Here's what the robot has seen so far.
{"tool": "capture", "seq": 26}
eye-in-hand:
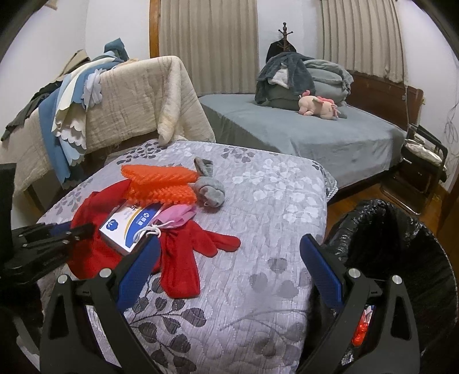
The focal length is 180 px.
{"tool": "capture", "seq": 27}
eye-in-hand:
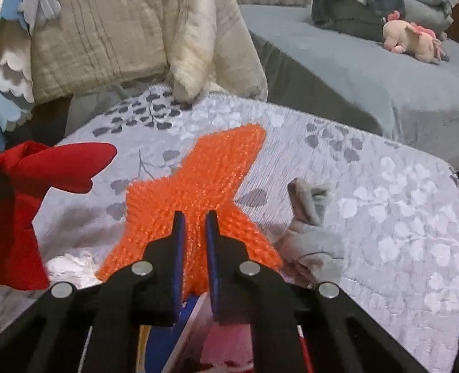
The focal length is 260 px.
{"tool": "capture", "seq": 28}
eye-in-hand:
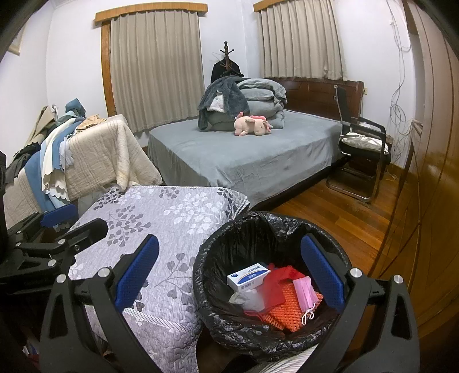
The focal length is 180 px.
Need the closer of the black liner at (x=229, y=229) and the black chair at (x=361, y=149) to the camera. the black liner
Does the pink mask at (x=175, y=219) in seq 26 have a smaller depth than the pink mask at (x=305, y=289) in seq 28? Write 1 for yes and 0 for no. 1
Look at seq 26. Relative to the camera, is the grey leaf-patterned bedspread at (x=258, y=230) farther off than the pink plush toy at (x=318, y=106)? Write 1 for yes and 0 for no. 0
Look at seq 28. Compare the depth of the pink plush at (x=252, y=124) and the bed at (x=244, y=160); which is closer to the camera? the bed
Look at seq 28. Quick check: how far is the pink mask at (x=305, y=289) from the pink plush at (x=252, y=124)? roughly 124 cm
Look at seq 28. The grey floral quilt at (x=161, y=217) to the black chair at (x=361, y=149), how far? roughly 142 cm
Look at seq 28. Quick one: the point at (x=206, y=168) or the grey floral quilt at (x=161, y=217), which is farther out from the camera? the point at (x=206, y=168)
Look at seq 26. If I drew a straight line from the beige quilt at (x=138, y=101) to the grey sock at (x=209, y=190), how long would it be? roughly 47 cm
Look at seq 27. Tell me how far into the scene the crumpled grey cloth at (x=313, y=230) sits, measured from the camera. roughly 18 cm
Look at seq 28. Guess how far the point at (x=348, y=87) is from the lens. roughly 156 cm
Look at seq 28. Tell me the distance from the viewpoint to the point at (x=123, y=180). roughly 64 cm
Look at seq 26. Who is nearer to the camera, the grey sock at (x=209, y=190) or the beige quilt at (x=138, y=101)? the grey sock
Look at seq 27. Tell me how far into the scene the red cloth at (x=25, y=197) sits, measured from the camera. roughly 13 cm
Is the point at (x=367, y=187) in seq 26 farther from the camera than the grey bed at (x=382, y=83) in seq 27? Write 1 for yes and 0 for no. 1
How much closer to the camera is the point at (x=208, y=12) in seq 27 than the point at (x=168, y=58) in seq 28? 169 cm
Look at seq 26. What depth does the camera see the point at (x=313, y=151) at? roughly 69 cm
